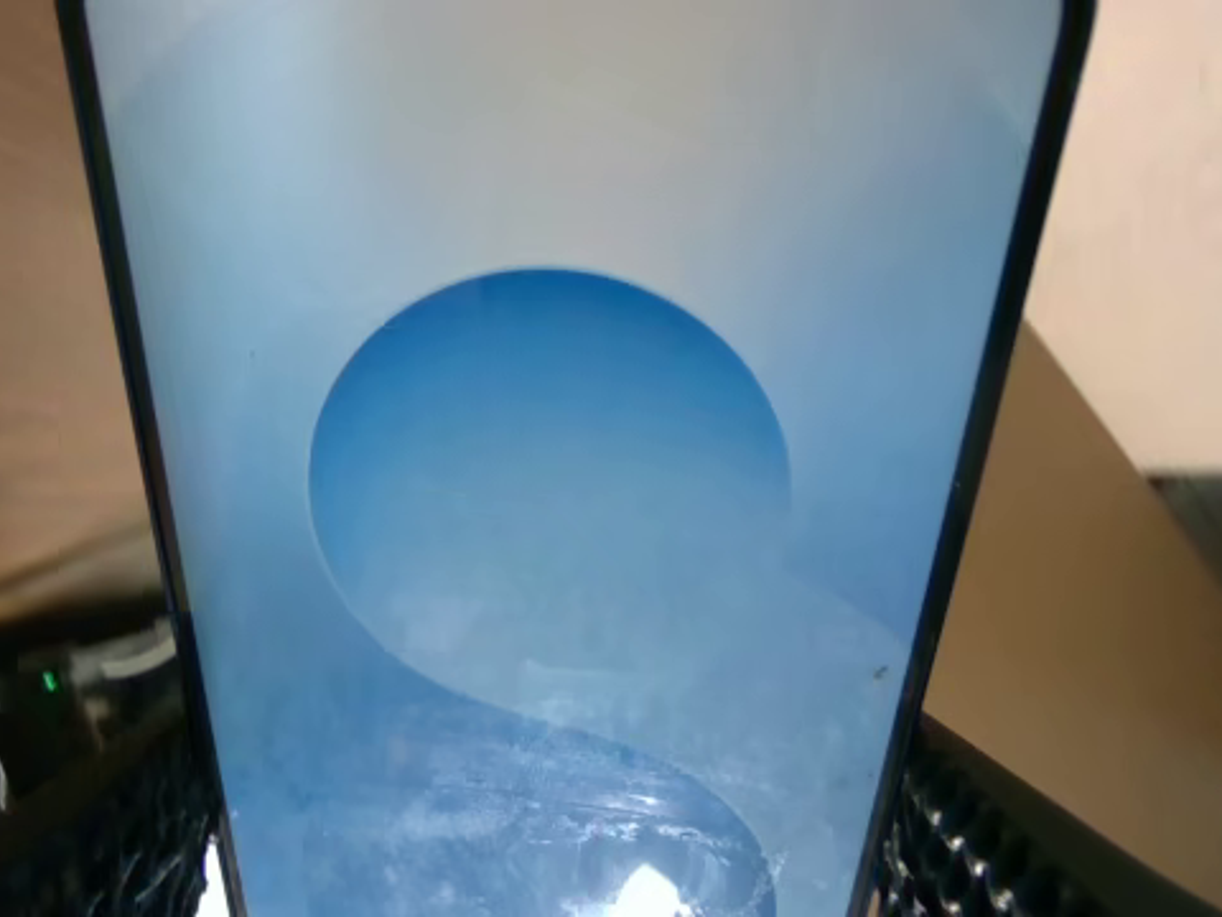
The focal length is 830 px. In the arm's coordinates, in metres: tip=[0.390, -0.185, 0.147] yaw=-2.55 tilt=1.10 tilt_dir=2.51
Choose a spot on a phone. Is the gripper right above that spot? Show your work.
Phone: pixel (574, 258)
Where the gripper would land: (545, 752)
Offset right in the picture ~ 0.028 m
Offset up in the picture ~ 0.033 m
Picture right, in the arm's axes = (cos(yaw), sin(yaw)) = (cos(-2.55), sin(-2.55)) = (-0.830, -0.558)
Picture up, in the arm's axes = (-sin(yaw), cos(yaw)) = (0.558, -0.830)
Move = offset right * picture right + offset up * picture up = 0.028 * (-0.830, -0.558) + 0.033 * (0.558, -0.830) = (-0.005, -0.043) m
New position = tip + move = (0.390, -0.185) + (-0.005, -0.043) = (0.385, -0.228) m
Distance to move = sqrt((-0.005)**2 + (-0.043)**2) = 0.043 m
Lined up (within 0.02 m)? 0.043 >= 0.02, so no
